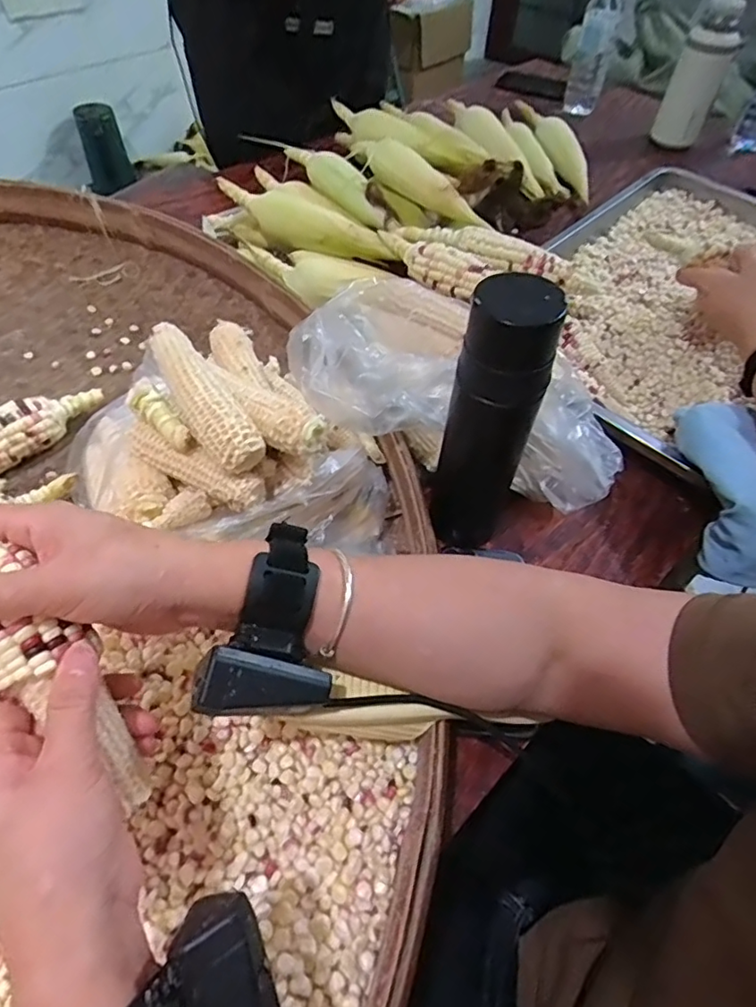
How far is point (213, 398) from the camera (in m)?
0.397
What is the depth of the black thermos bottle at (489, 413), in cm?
44.0
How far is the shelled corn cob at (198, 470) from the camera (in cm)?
40.8
